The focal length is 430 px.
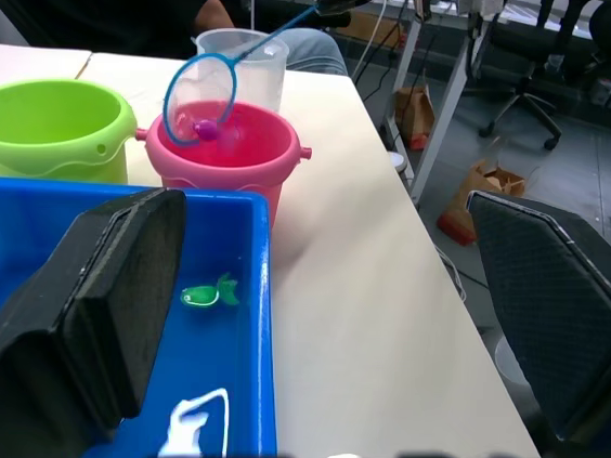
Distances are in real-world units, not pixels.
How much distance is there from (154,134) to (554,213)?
0.829 ft

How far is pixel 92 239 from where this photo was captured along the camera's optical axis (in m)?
0.064

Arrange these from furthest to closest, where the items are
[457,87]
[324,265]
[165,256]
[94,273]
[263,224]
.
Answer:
[457,87] > [324,265] > [263,224] > [165,256] > [94,273]

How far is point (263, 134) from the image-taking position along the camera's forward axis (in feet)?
1.024

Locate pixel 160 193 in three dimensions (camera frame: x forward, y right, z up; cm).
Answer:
(8.1, -2.8, 0.7)

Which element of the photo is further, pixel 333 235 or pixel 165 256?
pixel 333 235

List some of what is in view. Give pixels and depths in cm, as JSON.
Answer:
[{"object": "pink fish", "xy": [206, 131], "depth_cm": 30.4}]

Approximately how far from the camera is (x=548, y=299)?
69 mm

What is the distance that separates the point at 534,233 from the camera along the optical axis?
0.240 ft

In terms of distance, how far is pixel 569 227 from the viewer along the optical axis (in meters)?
0.071

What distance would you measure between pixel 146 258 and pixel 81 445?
2.9 cm

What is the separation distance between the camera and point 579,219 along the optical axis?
7.5 cm

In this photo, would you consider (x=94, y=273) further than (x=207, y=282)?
No

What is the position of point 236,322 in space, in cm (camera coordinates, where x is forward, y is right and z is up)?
(25.3, -4.1, -5.5)

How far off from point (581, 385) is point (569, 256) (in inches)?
0.76

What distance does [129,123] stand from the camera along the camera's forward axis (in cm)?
28.3

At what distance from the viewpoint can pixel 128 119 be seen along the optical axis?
283 mm
